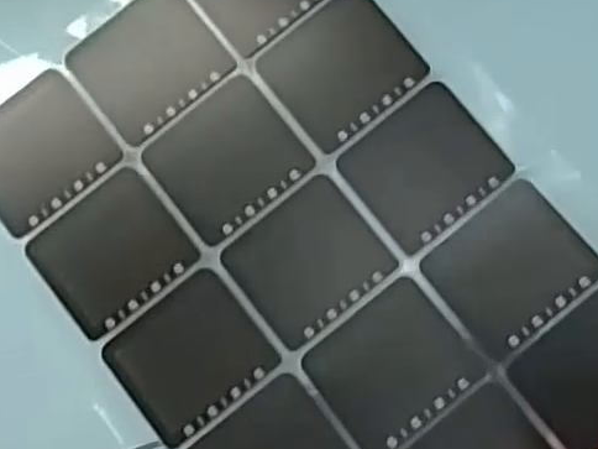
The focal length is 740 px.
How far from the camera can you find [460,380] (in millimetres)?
271

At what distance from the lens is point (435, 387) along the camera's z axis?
0.273 m

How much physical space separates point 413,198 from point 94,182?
12.9 centimetres

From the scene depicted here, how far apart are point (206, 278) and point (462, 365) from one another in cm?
10.7

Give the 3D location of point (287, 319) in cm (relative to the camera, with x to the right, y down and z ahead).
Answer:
(-0.4, 3.7, 29.3)

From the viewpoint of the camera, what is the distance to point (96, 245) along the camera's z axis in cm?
31.2

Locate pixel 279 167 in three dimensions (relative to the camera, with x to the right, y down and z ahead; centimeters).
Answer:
(-0.7, -2.3, 30.3)

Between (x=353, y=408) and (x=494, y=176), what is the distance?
106 mm

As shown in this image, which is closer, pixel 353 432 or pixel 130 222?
pixel 353 432

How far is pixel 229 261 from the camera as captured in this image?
0.302 metres

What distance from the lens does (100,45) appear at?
0.327m

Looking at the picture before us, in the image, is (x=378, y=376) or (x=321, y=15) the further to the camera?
(x=321, y=15)

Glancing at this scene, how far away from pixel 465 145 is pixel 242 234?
0.314 ft

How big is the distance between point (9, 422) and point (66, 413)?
2.7cm

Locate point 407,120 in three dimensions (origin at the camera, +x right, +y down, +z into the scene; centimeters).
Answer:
(4.4, -4.2, 29.6)

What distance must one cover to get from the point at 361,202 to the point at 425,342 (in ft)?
0.200

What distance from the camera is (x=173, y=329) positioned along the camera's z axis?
30.4cm

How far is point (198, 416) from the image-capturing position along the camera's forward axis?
11.57 inches

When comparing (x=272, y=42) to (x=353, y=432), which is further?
(x=272, y=42)

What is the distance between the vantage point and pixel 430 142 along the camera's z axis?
0.961 ft

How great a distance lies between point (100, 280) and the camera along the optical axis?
1.014 ft
